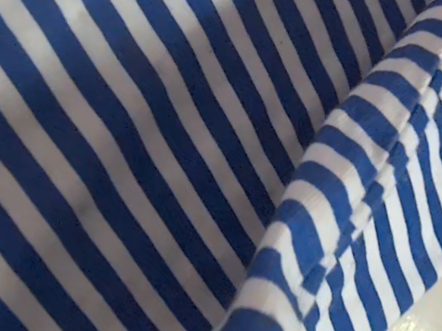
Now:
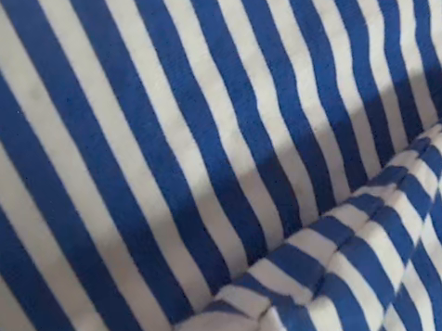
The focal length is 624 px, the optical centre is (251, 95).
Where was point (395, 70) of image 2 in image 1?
out of view
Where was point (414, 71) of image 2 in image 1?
out of view
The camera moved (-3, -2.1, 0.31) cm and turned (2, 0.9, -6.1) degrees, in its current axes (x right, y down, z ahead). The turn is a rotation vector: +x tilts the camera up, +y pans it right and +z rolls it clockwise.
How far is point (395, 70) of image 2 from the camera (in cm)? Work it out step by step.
Match in image 1: out of view, so can't triangulate
Depth by eye ≈ 14.5 cm
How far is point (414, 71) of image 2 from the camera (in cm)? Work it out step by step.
Match in image 1: out of view, so can't triangulate
Depth by eye ≈ 14.8 cm
